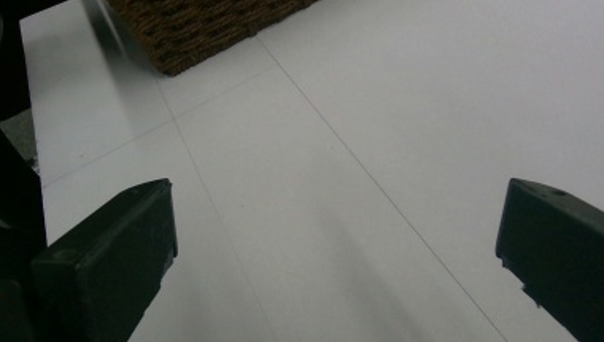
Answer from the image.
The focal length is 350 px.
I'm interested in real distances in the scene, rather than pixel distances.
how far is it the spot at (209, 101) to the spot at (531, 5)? 261 millimeters
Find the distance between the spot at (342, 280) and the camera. 180 millimeters
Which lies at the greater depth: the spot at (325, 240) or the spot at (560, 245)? the spot at (325, 240)
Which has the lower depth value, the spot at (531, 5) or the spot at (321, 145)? the spot at (321, 145)
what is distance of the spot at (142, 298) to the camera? 75 millimeters
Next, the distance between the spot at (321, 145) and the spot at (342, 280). 89 millimeters
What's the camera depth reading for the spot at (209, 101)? 268 millimeters
